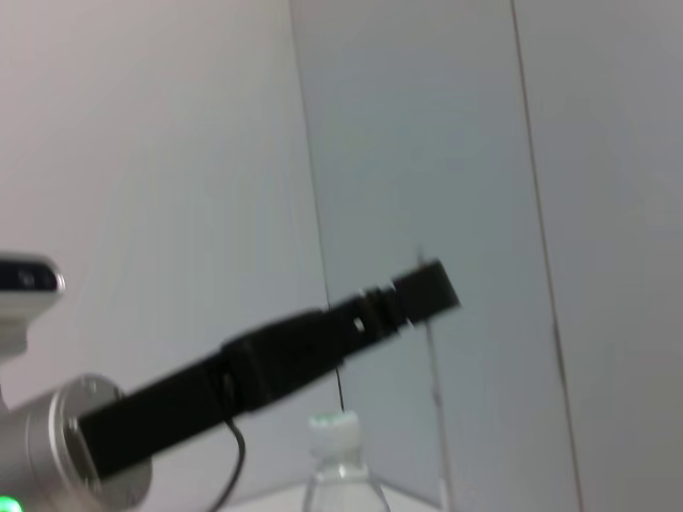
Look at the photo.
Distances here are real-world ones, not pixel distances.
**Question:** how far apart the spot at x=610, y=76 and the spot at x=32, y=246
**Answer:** 0.590 meters

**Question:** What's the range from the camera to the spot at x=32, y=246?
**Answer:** 0.703 meters

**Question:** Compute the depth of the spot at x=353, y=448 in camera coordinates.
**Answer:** 0.389 meters

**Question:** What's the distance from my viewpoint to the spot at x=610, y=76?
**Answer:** 0.469 meters

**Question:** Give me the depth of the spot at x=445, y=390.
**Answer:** 0.678 meters

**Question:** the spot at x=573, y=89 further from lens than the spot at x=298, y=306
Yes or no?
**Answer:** no

